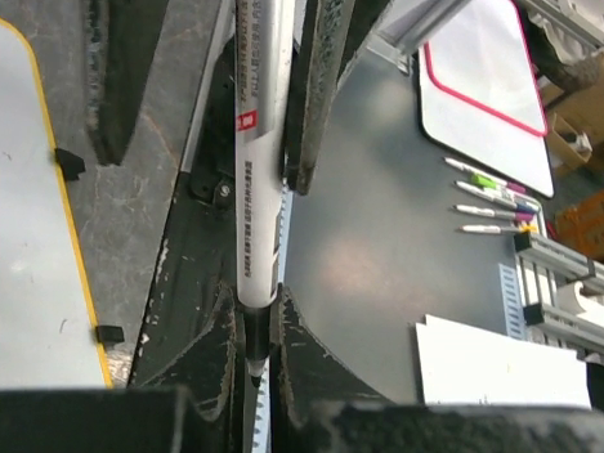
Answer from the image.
Say which is more distant from the camera: the surface at (47,138) or the surface at (540,1). Use a full sentence.
Answer: Between the surface at (47,138) and the surface at (540,1), the object deeper in the scene is the surface at (540,1).
Give the depth of the surface at (166,360) relative to the camera. Use a full sentence.
Answer: The range from the camera to the surface at (166,360) is 42.3 cm.
What is the distance between the camera and the surface at (527,9)? Use a full sentence.
Answer: Measured from the camera, the surface at (527,9) is 123.0 cm away.
Depth to the surface at (59,57), please. Use a full sentence.
Answer: The depth of the surface at (59,57) is 48.1 cm.
